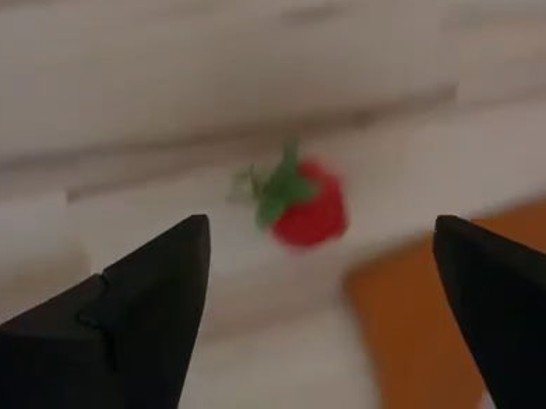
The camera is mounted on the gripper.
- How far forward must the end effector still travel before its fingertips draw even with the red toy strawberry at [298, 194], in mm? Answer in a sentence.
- Along the tool axis, the red toy strawberry at [298, 194] sits beyond the tool tip by 44 mm.
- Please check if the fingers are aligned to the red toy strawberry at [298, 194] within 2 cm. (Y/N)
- Y
